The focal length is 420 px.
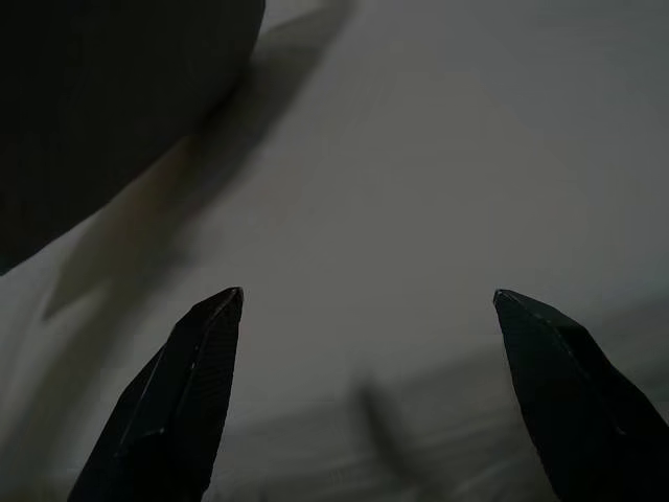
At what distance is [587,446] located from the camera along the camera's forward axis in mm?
71

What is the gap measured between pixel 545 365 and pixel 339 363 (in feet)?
0.429

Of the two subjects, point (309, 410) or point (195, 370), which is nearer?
point (195, 370)

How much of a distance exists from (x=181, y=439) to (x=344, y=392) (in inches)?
5.46

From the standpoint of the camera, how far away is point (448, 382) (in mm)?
184

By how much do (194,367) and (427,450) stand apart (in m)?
0.141

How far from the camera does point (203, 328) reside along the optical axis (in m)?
0.083

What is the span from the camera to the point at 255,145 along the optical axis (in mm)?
323

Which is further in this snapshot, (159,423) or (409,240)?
(409,240)

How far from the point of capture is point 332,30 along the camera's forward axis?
384 mm

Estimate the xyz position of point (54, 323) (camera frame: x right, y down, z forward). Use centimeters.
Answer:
(-19.3, 5.4, 29.1)

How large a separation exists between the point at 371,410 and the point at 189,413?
136 mm

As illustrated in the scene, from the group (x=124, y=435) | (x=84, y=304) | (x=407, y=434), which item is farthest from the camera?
(x=84, y=304)

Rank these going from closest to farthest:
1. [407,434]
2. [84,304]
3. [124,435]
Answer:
[124,435] → [407,434] → [84,304]

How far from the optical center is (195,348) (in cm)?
7.8

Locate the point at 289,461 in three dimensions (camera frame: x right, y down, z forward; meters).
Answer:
(-0.021, 0.101, 0.197)

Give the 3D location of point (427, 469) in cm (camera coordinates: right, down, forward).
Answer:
(3.9, 9.5, 17.9)

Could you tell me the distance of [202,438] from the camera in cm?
7.7

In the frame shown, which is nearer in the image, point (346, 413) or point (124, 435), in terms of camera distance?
point (124, 435)

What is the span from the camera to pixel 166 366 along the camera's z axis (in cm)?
7.5

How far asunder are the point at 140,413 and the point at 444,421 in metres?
0.148

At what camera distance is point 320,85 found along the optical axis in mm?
339

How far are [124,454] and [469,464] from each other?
0.155 meters
